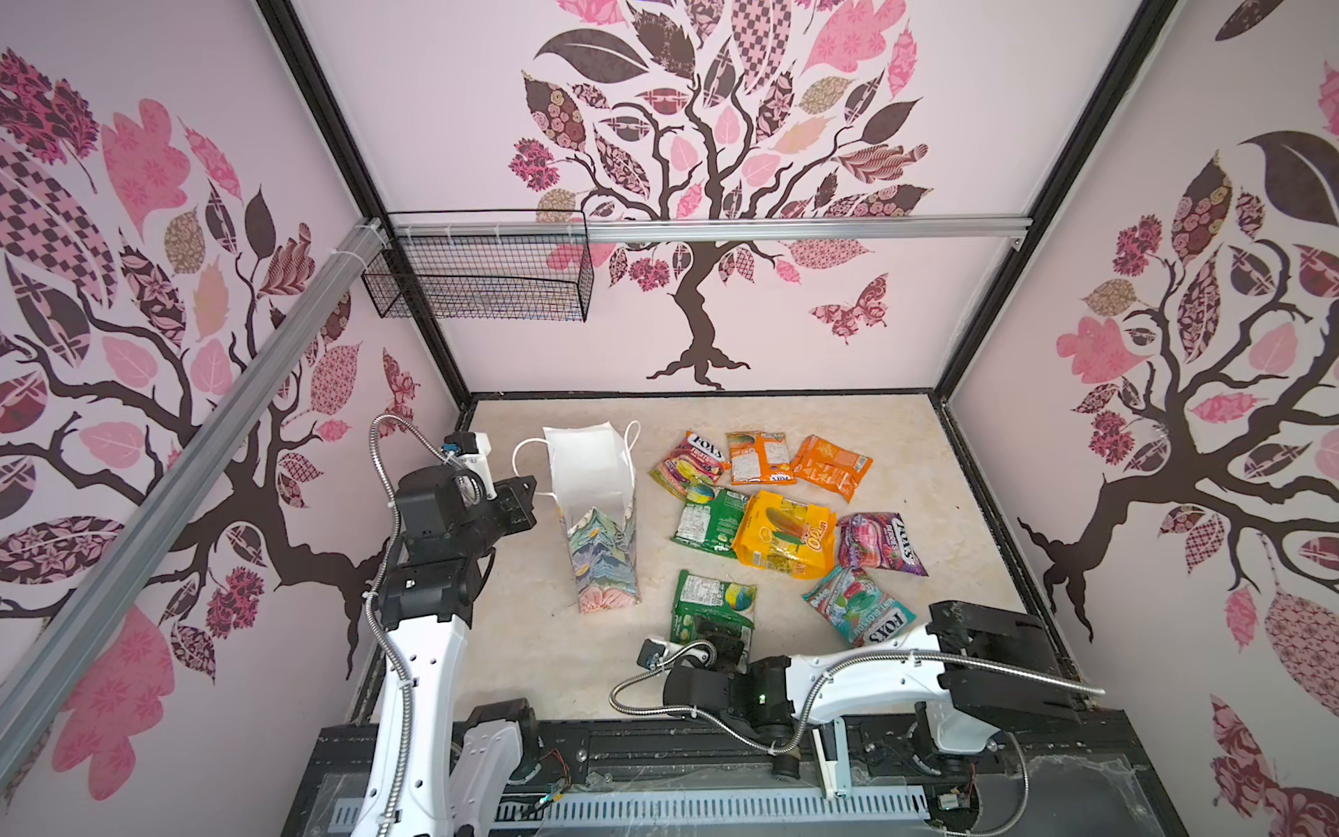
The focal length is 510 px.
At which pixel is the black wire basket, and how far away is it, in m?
(526, 273), 0.810 m
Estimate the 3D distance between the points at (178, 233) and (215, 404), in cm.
19.1
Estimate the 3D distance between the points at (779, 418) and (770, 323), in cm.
21.8
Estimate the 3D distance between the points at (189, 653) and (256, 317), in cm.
41.6
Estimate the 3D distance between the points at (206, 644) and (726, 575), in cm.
72.6
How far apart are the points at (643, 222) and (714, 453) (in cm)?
47.4
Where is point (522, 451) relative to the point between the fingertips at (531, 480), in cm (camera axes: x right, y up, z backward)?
-0.1, 4.3, 3.7
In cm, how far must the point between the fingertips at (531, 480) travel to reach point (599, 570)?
19.3
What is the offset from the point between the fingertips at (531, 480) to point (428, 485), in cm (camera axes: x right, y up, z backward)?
-4.2, 1.1, 21.5
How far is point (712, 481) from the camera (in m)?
1.045
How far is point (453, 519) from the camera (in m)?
0.549
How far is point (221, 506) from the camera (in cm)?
61.1
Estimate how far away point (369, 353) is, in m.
0.866
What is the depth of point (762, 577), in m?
0.936
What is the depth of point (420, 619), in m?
0.474
